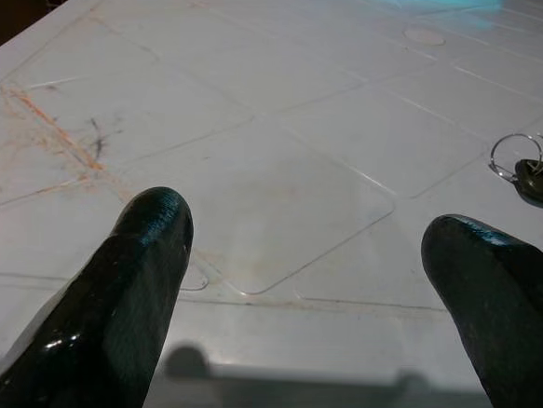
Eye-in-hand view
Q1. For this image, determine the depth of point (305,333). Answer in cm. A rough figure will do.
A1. 15

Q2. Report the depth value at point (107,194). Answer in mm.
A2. 188

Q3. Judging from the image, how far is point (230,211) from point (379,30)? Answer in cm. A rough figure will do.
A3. 34

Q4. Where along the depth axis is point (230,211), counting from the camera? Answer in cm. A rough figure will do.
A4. 19

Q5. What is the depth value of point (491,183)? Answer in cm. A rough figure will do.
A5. 23

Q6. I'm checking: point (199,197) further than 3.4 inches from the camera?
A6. Yes.

